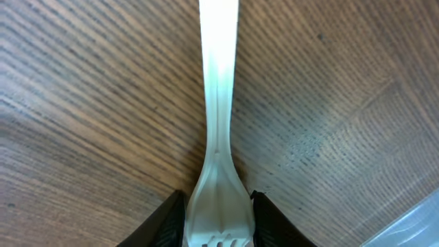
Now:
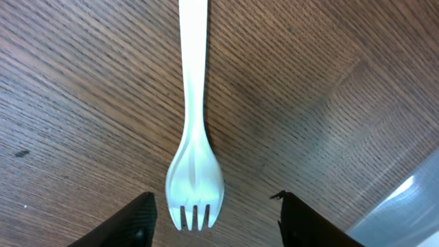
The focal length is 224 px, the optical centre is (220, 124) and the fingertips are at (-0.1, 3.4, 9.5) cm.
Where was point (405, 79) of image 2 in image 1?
[435, 106]
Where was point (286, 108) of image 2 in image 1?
[299, 131]
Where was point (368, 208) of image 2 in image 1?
[366, 236]
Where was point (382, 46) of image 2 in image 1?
[420, 66]
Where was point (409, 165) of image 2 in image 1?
[417, 194]
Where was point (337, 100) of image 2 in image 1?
[358, 125]
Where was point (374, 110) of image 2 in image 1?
[395, 137]
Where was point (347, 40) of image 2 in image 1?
[384, 56]
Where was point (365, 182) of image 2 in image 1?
[369, 210]
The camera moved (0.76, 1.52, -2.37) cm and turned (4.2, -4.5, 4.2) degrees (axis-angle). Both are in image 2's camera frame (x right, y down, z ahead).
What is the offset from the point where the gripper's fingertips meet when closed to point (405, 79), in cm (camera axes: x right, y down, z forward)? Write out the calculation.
Match in image 1: (435, 106)
Lens distortion: small
With the camera's turn undone = (435, 106) rotated by (-4.2, 4.5, -4.2) degrees = (469, 104)
Shift in x = 469 − 405 = 64 px
Pixels from centre = 469 − 220 = 249 px
Depth = (focal length × move right − pixels from centre × move ahead) ÷ shift = (224 × 0.76 − 249 × (-2.37)) ÷ 64 = (170.24 − (-590.13)) ÷ 64 = 760.37 ÷ 64 = 11.9 cm
Right of the camera ≈ 10.0 cm
Down from the camera ≈ -2.4 cm
Offset = (right, down, depth) − fingertips = (10.0, -2.4, 11.9) − (-0.1, 3.4, 9.5) = (10.1, -5.8, 2.4) cm
Between the fingers? no
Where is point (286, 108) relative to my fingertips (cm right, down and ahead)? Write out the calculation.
Match in image 1: (299, 131)
Lens distortion: small
With the camera's turn undone = (299, 131) rotated by (-4.2, 4.5, -4.2) degrees = (321, 141)
Shift in x = 321 − 286 = 35 px
Pixels from centre = 321 − 220 = 101 px
Depth = (focal length × move right − pixels from centre × move ahead) ÷ shift = (224 × 0.76 − 101 × (-2.37)) ÷ 35 = (170.24 − (-239.37)) ÷ 35 = 409.61 ÷ 35 = 11.7 cm
Right of the camera = (x − centre x) × depth ÷ focal length = (286 − 220) × 11.7 ÷ 224 = 3.4 cm
Down from the camera = (y − centre y) × depth ÷ focal length = (108 − 124) × 11.7 ÷ 224 = -0.8 cm
Offset = (right, down, depth) − fingertips = (3.4, -0.8, 11.7) − (-0.1, 3.4, 9.5) = (3.5, -4.2, 2.2) cm
Between the fingers? no
